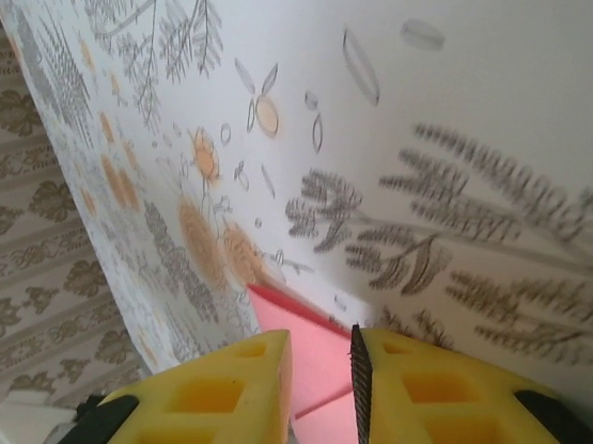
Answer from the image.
Q: How far in the gripper's pointing direction does the pink-red paper near (323,409) lie beyond the fingertips? Report lengths in millimeters. A rough figure will do. Return JSON.
A: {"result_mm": 19}
Q: To center the gripper's aim on the pink-red paper near (323,409), which vertical direction in the camera picture? Return JSON.
A: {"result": "down"}
Q: If we only count the gripper's forward direction, how far is the orange flower near (200,238) from the fingertips? Report lengths in millimeters. A rough figure will do. Return JSON.
A: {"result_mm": 81}
Q: Before grasping, in my camera's picture, do I need to go up or down to point straight at the flower-print table cover near (401,126)? Return JSON.
A: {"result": "up"}
Q: What's the left-right separation from the fingertips to the orange flower near (200,238)? Report lengths in millimeters. A rough figure will do. Return JSON. Count right as positive.
A: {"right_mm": -51}
Q: Depth reading at the flower-print table cover near (401,126)? Report lengths in millimeters. A rough figure will do. Return JSON.
A: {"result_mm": 68}
